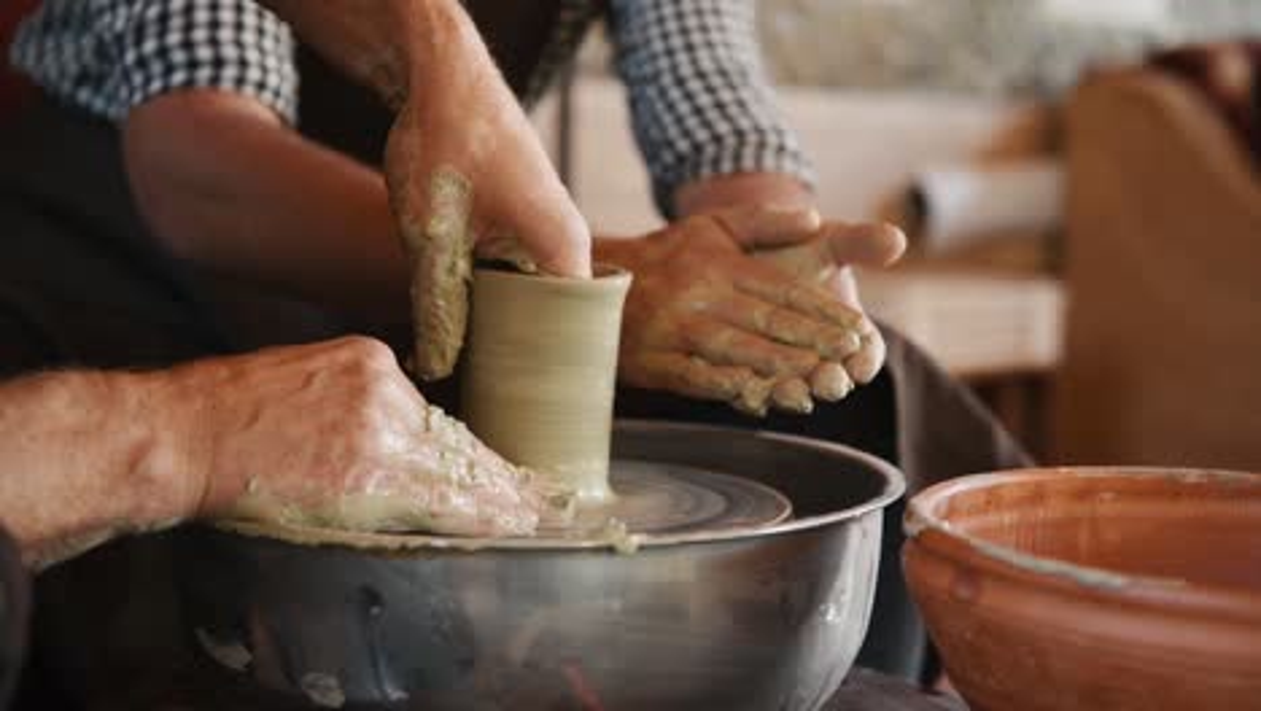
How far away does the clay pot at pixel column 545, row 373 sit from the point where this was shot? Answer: About 4.4 feet
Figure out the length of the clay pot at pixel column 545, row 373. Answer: About 0.4 feet
